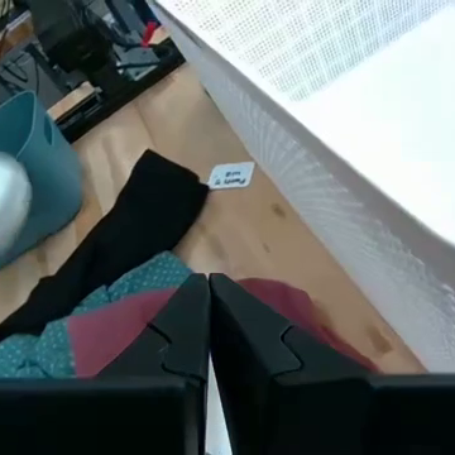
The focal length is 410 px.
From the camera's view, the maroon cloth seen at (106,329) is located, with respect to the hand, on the left.
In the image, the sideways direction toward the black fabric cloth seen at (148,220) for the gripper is left.
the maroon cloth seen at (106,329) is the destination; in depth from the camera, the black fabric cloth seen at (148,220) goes closer
